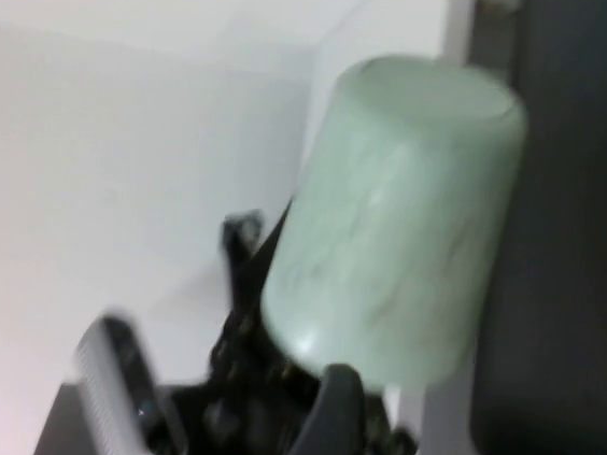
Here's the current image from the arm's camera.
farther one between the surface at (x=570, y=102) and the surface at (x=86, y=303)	surface at (x=86, y=303)
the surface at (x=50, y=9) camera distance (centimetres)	115
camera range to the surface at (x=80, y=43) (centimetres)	124
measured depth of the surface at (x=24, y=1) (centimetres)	114
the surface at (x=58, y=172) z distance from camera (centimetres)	123
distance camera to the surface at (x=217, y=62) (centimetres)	130
